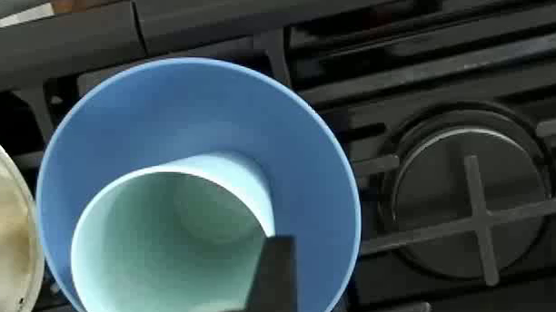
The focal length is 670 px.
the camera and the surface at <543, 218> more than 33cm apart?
Yep.
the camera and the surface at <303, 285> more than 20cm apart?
Yep.
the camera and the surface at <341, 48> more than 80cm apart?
Nope.
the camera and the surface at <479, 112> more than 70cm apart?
Nope.
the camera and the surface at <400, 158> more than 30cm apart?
Yep.
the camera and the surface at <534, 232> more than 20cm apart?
Yep.
